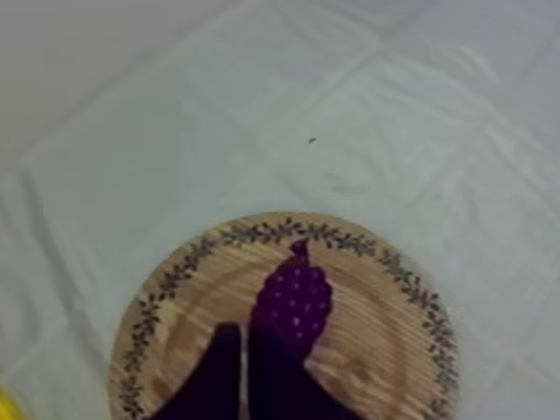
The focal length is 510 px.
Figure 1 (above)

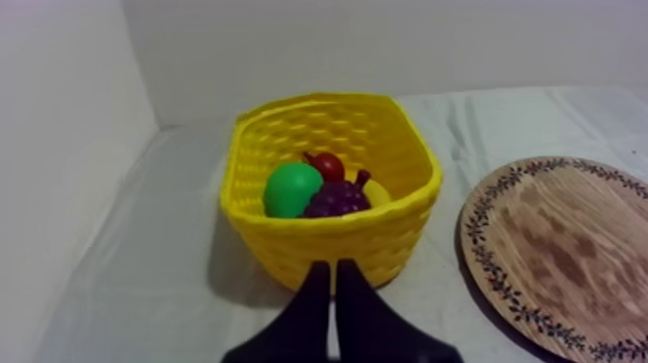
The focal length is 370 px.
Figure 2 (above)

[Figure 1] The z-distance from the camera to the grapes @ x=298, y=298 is 453 mm.
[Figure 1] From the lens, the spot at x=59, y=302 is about 517 mm away.
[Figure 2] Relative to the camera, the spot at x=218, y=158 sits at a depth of 579 mm.
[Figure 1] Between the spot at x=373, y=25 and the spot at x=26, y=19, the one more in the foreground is the spot at x=26, y=19.
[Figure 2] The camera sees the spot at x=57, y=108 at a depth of 395 mm.
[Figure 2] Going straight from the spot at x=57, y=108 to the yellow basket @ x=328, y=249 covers 405 mm.
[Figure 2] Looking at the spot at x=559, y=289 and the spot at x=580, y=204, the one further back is the spot at x=580, y=204.
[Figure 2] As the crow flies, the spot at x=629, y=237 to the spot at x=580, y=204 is 77 mm.
